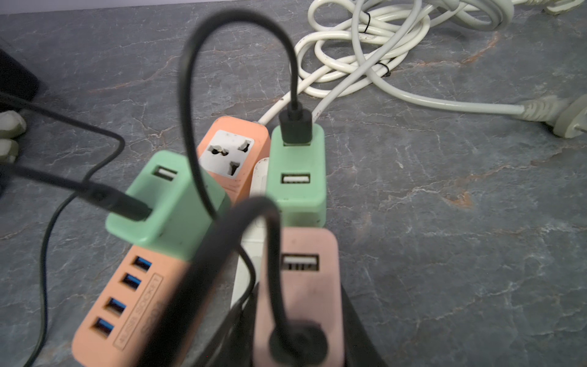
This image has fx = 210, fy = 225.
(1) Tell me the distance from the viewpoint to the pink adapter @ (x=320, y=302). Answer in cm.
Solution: About 6.3 cm.
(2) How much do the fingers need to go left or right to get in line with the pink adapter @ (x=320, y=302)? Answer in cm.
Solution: Around 0.7 cm right.
